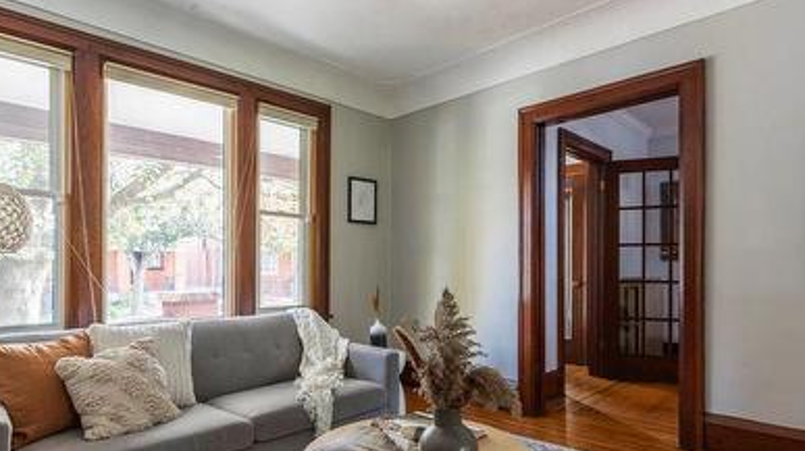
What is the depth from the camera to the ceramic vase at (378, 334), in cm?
379.3
